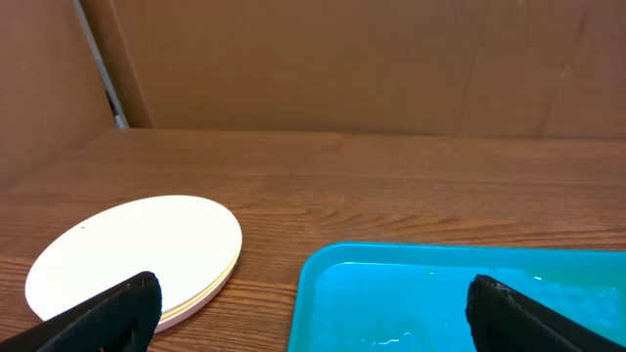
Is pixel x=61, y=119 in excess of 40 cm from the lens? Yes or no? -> yes
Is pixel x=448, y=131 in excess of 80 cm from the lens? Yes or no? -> no
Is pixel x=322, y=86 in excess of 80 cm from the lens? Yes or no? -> no
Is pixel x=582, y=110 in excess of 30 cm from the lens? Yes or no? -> yes
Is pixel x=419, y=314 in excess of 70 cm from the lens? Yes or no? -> no
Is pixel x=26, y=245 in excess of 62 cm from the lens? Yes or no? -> no
